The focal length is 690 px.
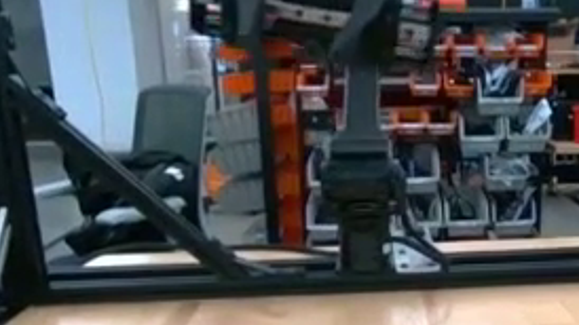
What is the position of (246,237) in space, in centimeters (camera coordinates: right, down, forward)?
(-16.9, 31.5, 291.4)

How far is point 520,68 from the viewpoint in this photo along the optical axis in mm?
2178

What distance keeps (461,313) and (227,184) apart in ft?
7.562

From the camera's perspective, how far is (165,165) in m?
2.184

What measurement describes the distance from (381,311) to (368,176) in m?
0.138

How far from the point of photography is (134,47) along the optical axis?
16.564ft

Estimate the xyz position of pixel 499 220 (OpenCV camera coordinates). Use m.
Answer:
(0.712, 0.193, 2.236)

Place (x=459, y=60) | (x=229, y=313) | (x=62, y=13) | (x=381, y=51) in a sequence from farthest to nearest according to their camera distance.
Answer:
(x=62, y=13), (x=459, y=60), (x=229, y=313), (x=381, y=51)

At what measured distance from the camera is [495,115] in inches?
85.45

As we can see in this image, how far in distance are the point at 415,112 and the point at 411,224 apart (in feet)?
5.013

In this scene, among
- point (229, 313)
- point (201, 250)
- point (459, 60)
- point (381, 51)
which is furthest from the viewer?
point (459, 60)

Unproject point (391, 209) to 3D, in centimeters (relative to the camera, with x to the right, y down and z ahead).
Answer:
(11.2, 5.1, 73.6)

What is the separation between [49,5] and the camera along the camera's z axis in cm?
508.0

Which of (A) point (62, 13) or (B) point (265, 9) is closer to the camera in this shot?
(B) point (265, 9)

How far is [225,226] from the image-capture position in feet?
10.316

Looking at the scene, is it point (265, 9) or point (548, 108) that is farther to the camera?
point (548, 108)

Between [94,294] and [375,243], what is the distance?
11.86 inches

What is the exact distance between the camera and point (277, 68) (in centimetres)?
261.3

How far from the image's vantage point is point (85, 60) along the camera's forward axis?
5.070 m

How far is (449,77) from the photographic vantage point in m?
2.196

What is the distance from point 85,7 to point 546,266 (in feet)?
15.675

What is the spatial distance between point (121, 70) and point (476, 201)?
11.012 ft

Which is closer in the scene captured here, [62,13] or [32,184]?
[32,184]
